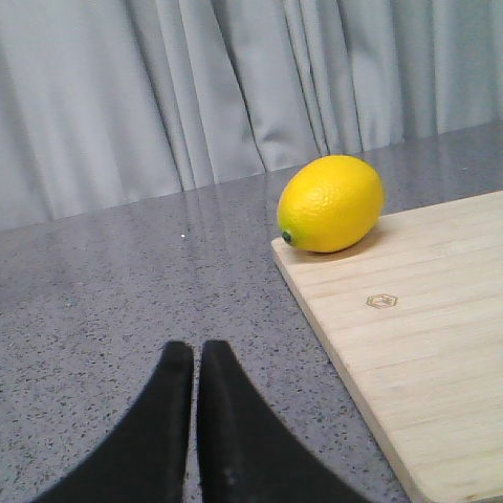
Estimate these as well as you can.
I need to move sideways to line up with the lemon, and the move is 94 millimetres to the right.
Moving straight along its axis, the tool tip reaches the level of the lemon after 238 millimetres.
